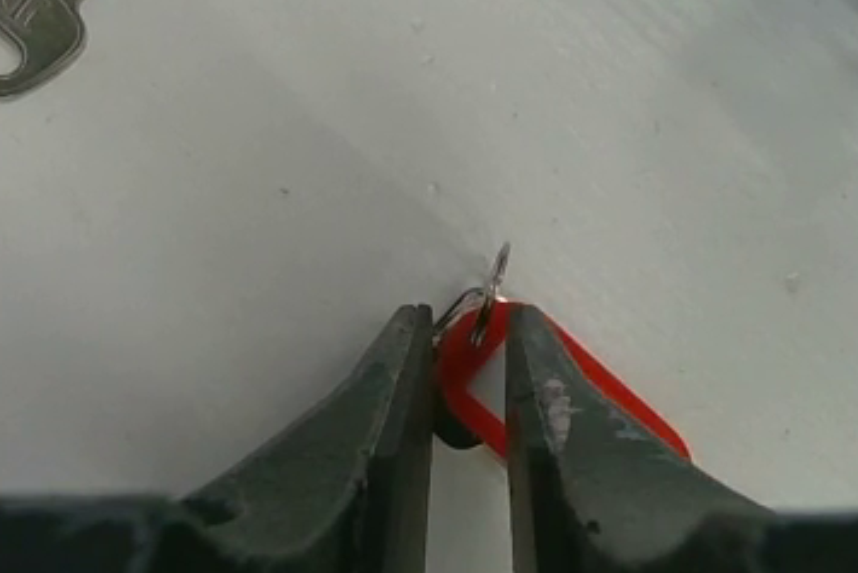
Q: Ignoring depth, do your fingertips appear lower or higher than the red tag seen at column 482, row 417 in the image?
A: higher
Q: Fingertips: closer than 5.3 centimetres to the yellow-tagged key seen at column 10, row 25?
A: nope
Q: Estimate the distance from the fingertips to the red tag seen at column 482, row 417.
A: 1.6 centimetres
